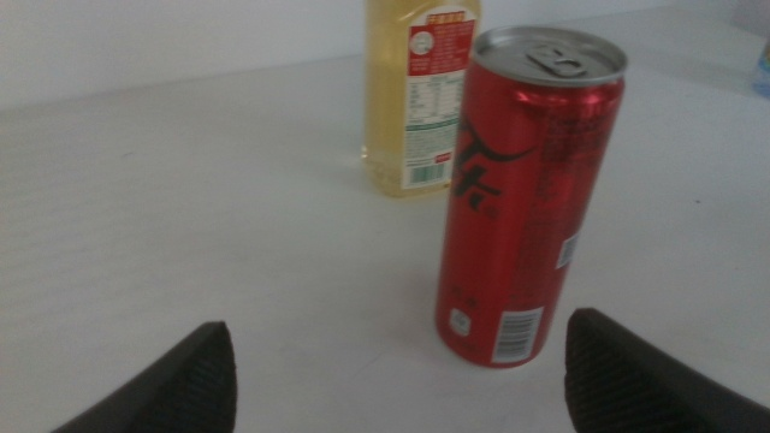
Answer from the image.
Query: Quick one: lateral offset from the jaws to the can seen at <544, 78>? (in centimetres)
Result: 4.7 centimetres to the right
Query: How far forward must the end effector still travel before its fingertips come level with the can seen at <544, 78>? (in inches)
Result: 3.1 inches
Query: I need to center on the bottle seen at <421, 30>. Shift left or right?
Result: Right
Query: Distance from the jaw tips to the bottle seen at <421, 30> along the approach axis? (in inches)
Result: 8.7 inches
